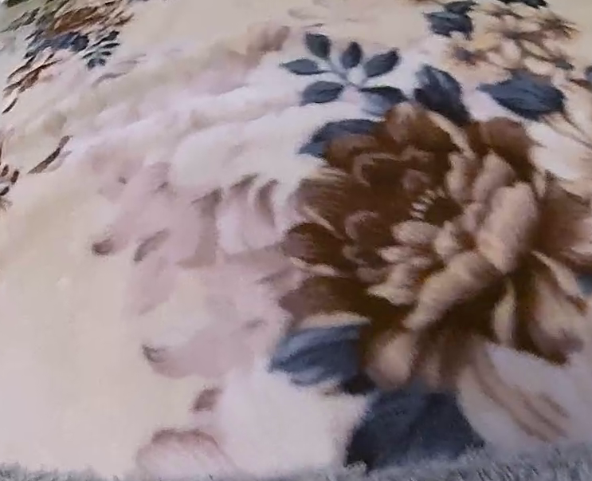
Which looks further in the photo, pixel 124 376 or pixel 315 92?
pixel 315 92

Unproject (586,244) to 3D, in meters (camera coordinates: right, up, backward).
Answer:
(0.138, 0.004, -0.206)

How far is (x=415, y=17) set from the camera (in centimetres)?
31.7

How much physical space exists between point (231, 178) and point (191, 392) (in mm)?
112

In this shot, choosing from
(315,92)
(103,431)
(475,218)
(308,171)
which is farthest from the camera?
(315,92)

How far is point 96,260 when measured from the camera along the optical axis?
24.2cm

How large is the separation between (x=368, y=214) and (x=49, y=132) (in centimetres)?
22.9

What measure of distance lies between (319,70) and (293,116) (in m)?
0.04

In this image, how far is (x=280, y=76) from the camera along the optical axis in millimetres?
294

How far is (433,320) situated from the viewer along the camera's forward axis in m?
0.20

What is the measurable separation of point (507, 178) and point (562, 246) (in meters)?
0.05

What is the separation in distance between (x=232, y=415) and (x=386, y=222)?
112mm

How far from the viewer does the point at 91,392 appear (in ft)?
0.67

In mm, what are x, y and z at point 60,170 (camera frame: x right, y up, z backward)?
(-148, 51, -278)

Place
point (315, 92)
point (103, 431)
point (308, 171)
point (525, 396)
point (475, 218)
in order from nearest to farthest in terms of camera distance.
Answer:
point (525, 396)
point (103, 431)
point (475, 218)
point (308, 171)
point (315, 92)

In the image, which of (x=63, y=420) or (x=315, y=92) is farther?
(x=315, y=92)

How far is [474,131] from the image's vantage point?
10.03 inches

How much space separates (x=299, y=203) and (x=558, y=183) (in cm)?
13.4

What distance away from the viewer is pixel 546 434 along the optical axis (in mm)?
161

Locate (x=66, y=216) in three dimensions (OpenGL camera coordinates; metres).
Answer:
(-0.131, 0.021, -0.257)

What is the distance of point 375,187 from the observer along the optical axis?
0.787 ft

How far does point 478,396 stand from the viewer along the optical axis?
0.574ft

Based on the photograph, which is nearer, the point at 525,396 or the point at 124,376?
the point at 525,396
